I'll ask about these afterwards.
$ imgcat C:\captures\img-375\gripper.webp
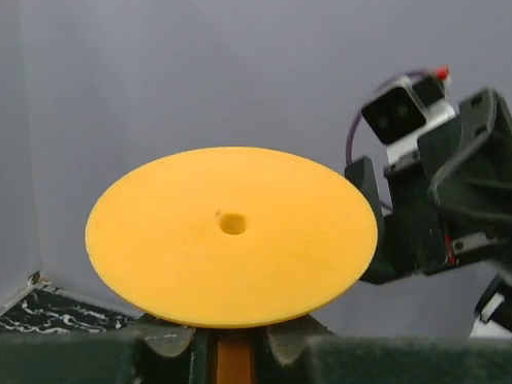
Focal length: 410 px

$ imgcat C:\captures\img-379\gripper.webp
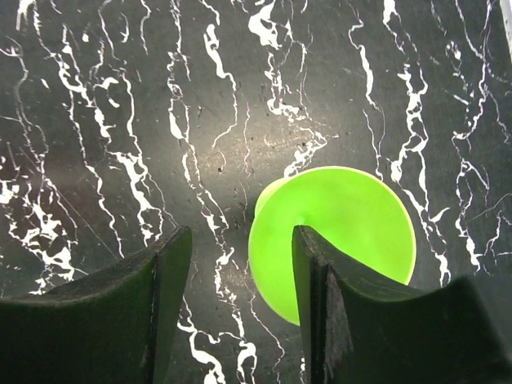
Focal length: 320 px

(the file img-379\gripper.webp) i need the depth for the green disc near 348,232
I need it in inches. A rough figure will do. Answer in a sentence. It's about 7 inches away.
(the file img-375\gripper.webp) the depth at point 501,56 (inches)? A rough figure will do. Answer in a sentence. The camera is 23 inches from point 501,56.
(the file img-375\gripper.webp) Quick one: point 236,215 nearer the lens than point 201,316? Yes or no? no
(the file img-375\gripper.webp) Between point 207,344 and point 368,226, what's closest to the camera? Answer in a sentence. Point 207,344 is closer.
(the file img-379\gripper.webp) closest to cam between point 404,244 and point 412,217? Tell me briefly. Point 404,244, it seems.
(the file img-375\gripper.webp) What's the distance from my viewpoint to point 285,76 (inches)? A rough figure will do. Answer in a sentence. Its depth is about 25 inches.
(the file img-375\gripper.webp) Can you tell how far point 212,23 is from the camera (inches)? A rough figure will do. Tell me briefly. 25 inches.
